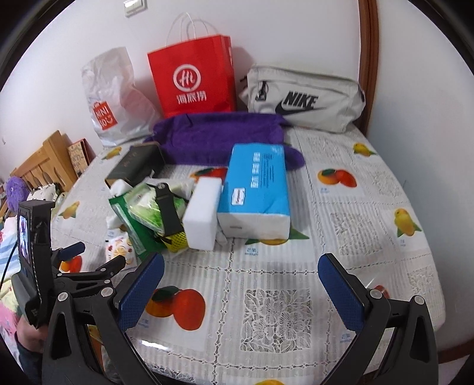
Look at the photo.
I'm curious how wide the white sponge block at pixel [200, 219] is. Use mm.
33 mm

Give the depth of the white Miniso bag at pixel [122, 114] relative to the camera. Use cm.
41.6 cm

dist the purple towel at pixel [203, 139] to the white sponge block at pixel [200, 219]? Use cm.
32.2 cm

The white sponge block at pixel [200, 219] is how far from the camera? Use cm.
18.2 cm

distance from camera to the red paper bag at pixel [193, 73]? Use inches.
16.0 in

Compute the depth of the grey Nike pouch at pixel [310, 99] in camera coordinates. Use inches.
16.1 in

